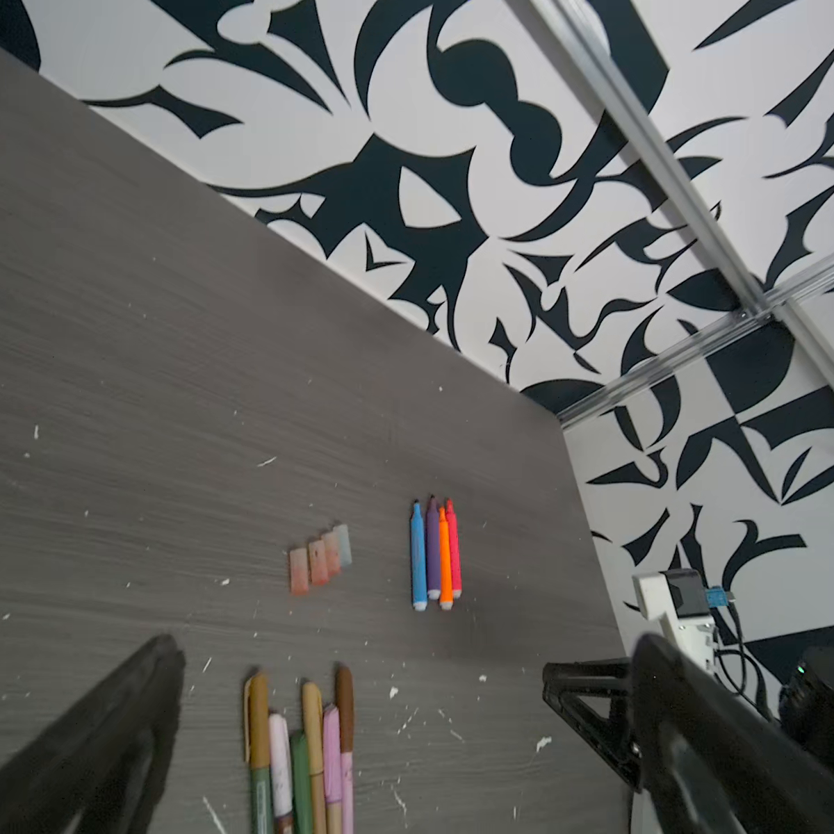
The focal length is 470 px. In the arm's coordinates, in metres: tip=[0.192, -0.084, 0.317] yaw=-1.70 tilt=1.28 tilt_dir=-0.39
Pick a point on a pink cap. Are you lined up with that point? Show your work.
Pink cap: pixel (331, 716)
Where the gripper would land, going straight down: (47, 780)
Offset right in the picture ≈ 0.184 m
Offset up in the picture ≈ 0.045 m
Picture right, in the arm's axes = (cos(yaw), sin(yaw)) = (cos(-1.70), sin(-1.70)) = (-0.129, -0.992)
Picture up, in the arm's axes = (-sin(yaw), cos(yaw)) = (0.992, -0.129)
Move = offset right × picture right + offset up × picture up = 0.184 × (-0.129, -0.992) + 0.045 × (0.992, -0.129) = (0.021, -0.188) m
Goal = tip + move = (0.192, -0.084) + (0.021, -0.188) = (0.213, -0.272) m
Length of the move = √(0.021² + (-0.188)²) = 0.189 m
Lined up (within 0.02 m)? 0.189 ≥ 0.02, so no
